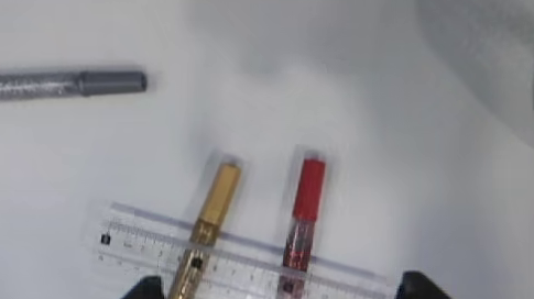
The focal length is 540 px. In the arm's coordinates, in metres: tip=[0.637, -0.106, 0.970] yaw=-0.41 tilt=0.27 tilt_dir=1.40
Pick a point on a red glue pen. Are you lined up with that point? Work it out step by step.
Red glue pen: at (307, 191)
Going straight down, the gripper lands at: (292, 170)
Offset right in the image ≈ 0.008 m
Offset up in the image ≈ -0.009 m
Image right, in the arm's axes = (cos(yaw), sin(yaw)) = (cos(-0.41), sin(-0.41)) = (0.917, -0.399)
Image up, in the arm's axes = (-sin(yaw), cos(yaw)) = (0.399, 0.917)
Move = offset right × image right + offset up × image up = 0.008 × (0.917, -0.399) + (-0.009) × (0.399, 0.917) = (0.004, -0.011) m
Goal = tip + move = (0.637, -0.106) + (0.004, -0.011) = (0.641, -0.117) m
Length of the move = √(0.004² + (-0.011)²) = 0.012 m
Lined up (within 0.02 m)? 0.012 < 0.02, so yes
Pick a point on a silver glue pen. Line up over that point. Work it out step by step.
Silver glue pen: at (33, 85)
Going straight down, the gripper lands at: (292, 170)
Offset right in the image ≈ -0.137 m
Offset up in the image ≈ 0.045 m
Image right, in the arm's axes = (cos(yaw), sin(yaw)) = (cos(-0.41), sin(-0.41)) = (0.917, -0.399)
Image up, in the arm's axes = (-sin(yaw), cos(yaw)) = (0.399, 0.917)
Move = offset right × image right + offset up × image up = -0.137 × (0.917, -0.399) + 0.045 × (0.399, 0.917) = (-0.108, 0.096) m
Goal = tip + move = (0.637, -0.106) + (-0.108, 0.096) = (0.529, -0.010) m
Length of the move = √((-0.108)² + 0.096²) = 0.144 m
Lined up before moving (within 0.02 m)? 0.144 ≥ 0.02, so no
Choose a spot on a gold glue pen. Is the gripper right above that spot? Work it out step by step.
Gold glue pen: at (201, 240)
Going straight down, the gripper lands at: (292, 170)
Offset right in the image ≈ -0.049 m
Offset up in the image ≈ -0.038 m
Image right, in the arm's axes = (cos(yaw), sin(yaw)) = (cos(-0.41), sin(-0.41)) = (0.917, -0.399)
Image up, in the arm's axes = (-sin(yaw), cos(yaw)) = (0.399, 0.917)
Move = offset right × image right + offset up × image up = -0.049 × (0.917, -0.399) + (-0.038) × (0.399, 0.917) = (-0.060, -0.015) m
Goal = tip + move = (0.637, -0.106) + (-0.060, -0.015) = (0.577, -0.121) m
Length of the move = √((-0.060)² + (-0.015)²) = 0.062 m
Lined up (within 0.02 m)? 0.062 ≥ 0.02, so no
